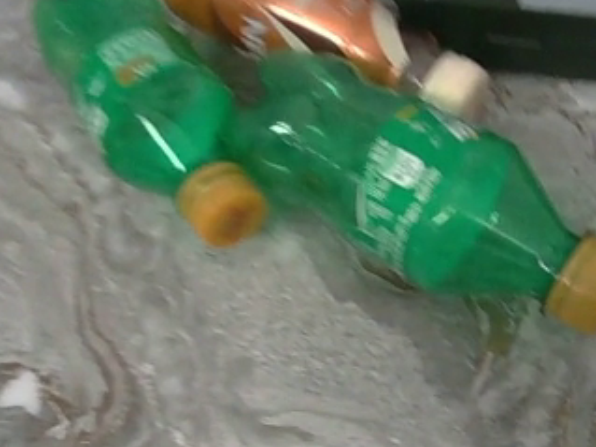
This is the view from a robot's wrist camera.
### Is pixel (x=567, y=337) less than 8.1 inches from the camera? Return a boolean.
false

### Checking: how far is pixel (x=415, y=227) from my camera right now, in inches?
9.5

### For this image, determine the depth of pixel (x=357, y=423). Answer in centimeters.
26.6

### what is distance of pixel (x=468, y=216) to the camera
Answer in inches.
9.3

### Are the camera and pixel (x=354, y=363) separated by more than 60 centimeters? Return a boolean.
false

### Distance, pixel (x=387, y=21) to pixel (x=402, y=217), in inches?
4.2

